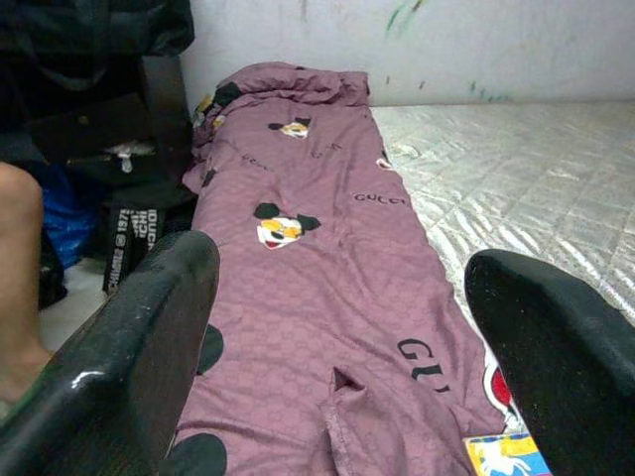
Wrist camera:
Need the camera-distance difference: point (140, 151) minus point (358, 433). I need it in centimetres.
Answer: About 68 centimetres.
Need the camera-distance difference: point (461, 153) minus point (181, 386). I need it in centimetres.
Answer: About 96 centimetres.
Need the camera-distance difference: point (233, 112) minus point (152, 196). I need it in centimetres.
Answer: About 17 centimetres.
Depth reading at point (306, 121) in centimetres?
Answer: About 112 centimetres.
Distance from point (152, 196) to point (181, 386) in centimetres?
Answer: About 102 centimetres.
Point (233, 112) is how far from point (358, 433) in centimetres?
Answer: About 104 centimetres.
